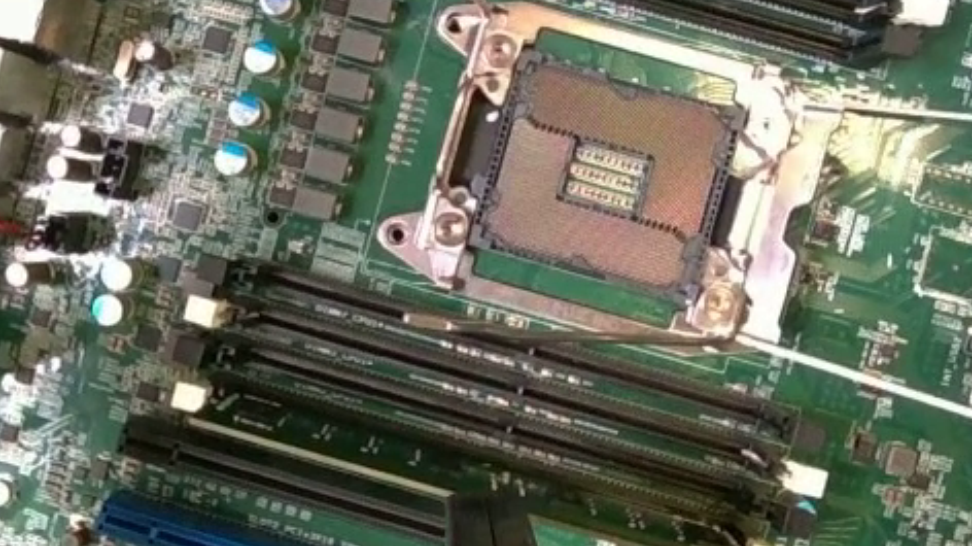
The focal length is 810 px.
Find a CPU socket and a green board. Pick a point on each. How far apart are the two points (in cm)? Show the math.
CPU socket: at (655, 190), depth ≈ 20.6 cm
Green board: at (907, 240), depth ≈ 20.6 cm
Gap in the image plane ≈ 6.6 cm
Depth gap = 20.6 - 20.6 = 0.0 cm
Distance = √(gap in the image plane² + depth gap²) = √(6.6² + 0.0²) = 6.6 cm
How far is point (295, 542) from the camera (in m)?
0.209
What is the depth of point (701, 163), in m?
0.206
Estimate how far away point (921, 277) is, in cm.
20.5
